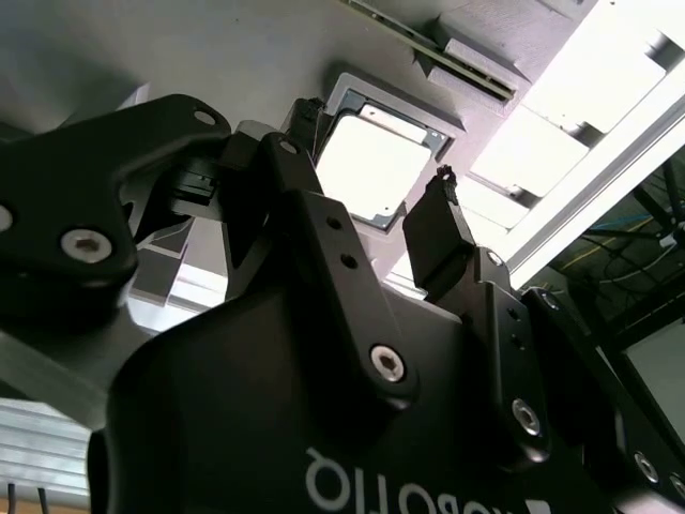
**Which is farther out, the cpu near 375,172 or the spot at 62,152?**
the cpu near 375,172

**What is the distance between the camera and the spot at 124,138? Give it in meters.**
0.088 m

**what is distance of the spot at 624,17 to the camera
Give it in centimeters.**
16.3 cm

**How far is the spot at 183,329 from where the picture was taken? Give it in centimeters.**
6.7 cm

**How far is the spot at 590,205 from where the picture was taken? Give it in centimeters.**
22.0 cm

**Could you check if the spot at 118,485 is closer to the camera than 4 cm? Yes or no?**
no

